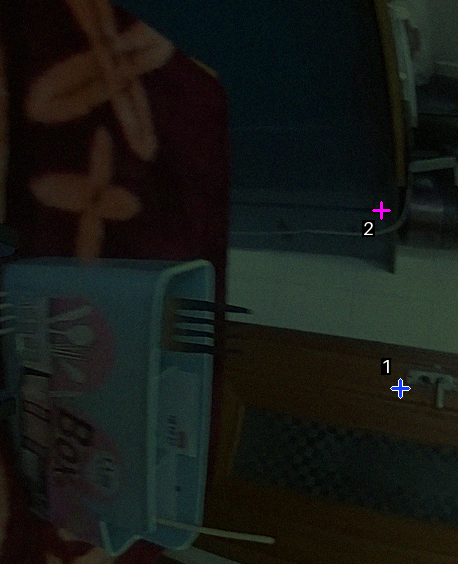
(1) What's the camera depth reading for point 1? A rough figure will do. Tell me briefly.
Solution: Looking through the camera, point 1 is about 53 inches away.
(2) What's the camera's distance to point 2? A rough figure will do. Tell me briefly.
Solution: Looking through the camera, point 2 is about 47 inches away.
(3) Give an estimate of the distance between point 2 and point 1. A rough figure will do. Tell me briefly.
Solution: The real-world distance between point 2 and point 1 is approximately 22 inches.
